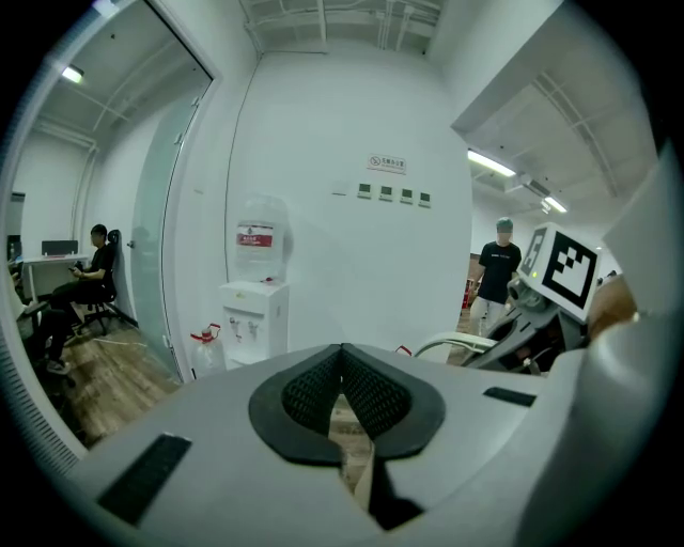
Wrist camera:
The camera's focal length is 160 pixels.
Input: what depth is the spot at x=273, y=375 at
(Unit: inches)
Output: The spot at x=273, y=375 has a depth from the camera of 2.7 inches.
Input: please estimate depth for the spot at x=335, y=244
(Unit: inches)
Output: The camera's distance to the spot at x=335, y=244 comes out to 38.1 inches.
Input: I need to know if the spot at x=484, y=200 is closer than 80 inches to the camera.
Output: no
Input: Is the spot at x=377, y=391 farther from the camera than the spot at x=478, y=190, or is it the other way around?
Output: Of the spot at x=377, y=391 and the spot at x=478, y=190, the one farther from the camera is the spot at x=478, y=190.
